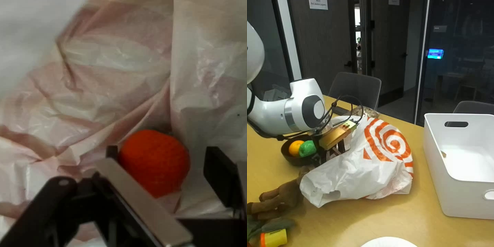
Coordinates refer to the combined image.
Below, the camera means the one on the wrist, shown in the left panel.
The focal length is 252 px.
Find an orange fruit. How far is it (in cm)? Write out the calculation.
Location: (155, 161)
Endpoints: (130, 135), (181, 183)
Apparent size = √((181 - 130)² + (183 - 135)²) = 70 px
Real size ≈ 4.1 cm
Depth = focal length × real size / apparent size = 252 × 4.1 / 70 = 14.8 cm
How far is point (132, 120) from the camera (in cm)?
17.1
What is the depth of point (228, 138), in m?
0.164
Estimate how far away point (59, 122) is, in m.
0.173
